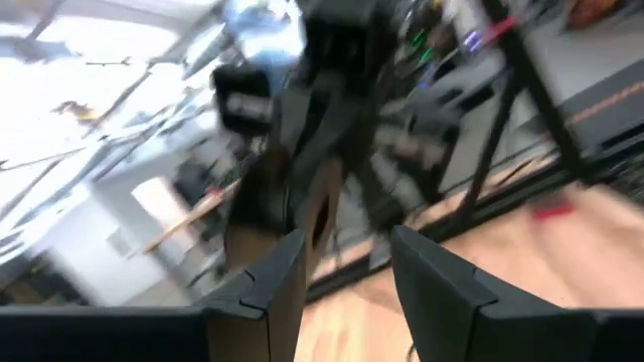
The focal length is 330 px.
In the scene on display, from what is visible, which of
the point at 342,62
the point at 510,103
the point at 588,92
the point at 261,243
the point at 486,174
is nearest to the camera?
the point at 261,243

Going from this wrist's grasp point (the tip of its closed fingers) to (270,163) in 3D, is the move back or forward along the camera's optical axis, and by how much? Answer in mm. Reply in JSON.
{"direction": "forward", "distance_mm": 52}

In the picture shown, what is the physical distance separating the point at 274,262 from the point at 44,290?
2.931m

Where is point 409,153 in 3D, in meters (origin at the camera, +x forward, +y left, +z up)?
(0.230, -0.060, 0.022)

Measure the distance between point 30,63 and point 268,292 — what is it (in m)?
3.738

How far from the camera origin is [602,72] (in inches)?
105.51

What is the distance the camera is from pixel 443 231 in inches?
27.12

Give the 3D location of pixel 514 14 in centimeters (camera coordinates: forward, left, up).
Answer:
(52.8, -31.1, 27.8)

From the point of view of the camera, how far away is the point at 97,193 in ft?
15.318

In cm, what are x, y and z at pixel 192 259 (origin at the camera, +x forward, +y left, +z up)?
(368.6, 149.7, -85.9)

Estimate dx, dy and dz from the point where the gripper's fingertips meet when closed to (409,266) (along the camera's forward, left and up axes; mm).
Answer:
(-16, -14, -5)

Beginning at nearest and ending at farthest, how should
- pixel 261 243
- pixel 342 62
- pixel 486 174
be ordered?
pixel 261 243
pixel 342 62
pixel 486 174

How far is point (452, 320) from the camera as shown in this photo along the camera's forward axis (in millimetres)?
71

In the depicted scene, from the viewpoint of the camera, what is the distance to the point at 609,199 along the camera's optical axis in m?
0.518

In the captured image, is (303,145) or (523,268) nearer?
(303,145)

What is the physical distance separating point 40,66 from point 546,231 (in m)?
3.784

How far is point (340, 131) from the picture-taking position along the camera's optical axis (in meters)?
0.209

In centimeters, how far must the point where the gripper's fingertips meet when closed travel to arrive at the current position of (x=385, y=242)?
69.7

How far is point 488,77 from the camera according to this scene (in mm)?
967

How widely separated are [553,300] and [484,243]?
0.186 meters

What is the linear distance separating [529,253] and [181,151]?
16.619ft

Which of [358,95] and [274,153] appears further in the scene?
[358,95]

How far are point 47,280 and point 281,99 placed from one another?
2.834 meters

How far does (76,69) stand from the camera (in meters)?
3.169

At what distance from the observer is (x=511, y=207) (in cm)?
64.4

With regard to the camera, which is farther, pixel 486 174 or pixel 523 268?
pixel 486 174

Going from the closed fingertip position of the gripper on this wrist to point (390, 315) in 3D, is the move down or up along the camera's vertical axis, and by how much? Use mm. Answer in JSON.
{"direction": "down", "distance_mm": 222}
